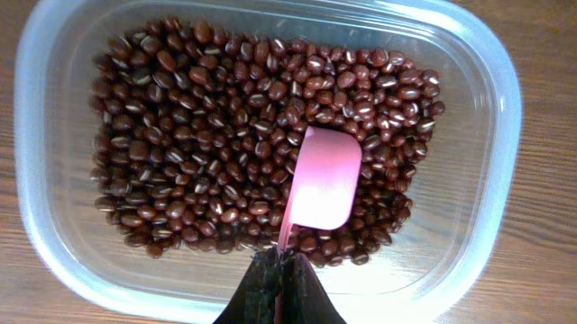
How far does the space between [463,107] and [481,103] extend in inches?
0.41

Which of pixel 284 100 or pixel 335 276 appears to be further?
pixel 335 276

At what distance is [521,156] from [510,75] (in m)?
0.050

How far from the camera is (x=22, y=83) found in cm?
8.8

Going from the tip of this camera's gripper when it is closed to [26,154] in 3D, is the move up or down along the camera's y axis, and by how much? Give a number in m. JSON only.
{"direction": "up", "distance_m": 0.037}

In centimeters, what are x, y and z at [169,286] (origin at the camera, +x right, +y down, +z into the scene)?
(-7.1, 7.7, 17.8)

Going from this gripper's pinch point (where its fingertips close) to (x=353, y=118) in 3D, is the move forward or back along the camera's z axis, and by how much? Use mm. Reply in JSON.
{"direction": "forward", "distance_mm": 57}

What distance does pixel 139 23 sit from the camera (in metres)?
0.153

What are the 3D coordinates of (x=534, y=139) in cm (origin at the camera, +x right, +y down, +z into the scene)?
(15.1, -1.3, 17.6)

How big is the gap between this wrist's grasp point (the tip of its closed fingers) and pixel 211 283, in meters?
0.104

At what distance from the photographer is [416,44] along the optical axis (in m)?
0.163

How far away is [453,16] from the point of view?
0.157 meters

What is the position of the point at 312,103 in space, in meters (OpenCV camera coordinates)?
(0.013, -0.030, 0.148)

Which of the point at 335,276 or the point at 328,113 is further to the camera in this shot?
the point at 335,276

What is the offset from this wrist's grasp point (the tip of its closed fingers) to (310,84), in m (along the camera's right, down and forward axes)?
(0.013, -0.074, 0.052)

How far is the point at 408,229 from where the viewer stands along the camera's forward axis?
179 mm

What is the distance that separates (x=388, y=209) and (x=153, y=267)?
0.468ft

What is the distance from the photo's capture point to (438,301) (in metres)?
0.186

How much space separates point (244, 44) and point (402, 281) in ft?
0.555

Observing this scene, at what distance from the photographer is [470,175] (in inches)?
6.94

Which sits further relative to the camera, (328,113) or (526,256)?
(526,256)

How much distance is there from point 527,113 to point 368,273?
136 mm

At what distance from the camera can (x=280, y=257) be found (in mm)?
88

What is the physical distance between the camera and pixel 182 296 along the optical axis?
17.9cm
